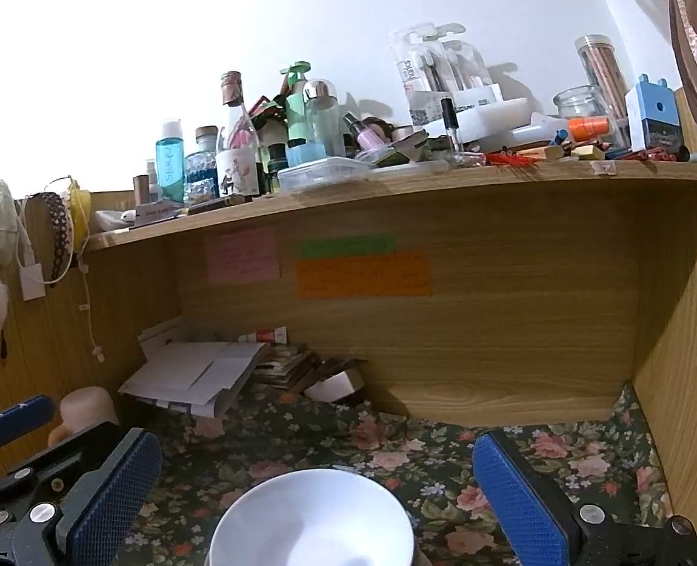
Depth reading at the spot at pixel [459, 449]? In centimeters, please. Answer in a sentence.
From the lens, the spot at pixel [459, 449] is about 47.9 centimeters away.
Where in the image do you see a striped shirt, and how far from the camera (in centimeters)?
The camera can't see the striped shirt from here.
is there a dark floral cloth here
yes
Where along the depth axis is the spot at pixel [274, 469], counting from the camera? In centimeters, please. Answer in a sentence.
In this image, the depth of the spot at pixel [274, 469] is roughly 45.1 centimeters.
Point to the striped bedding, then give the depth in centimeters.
I can't find the striped bedding in this picture.
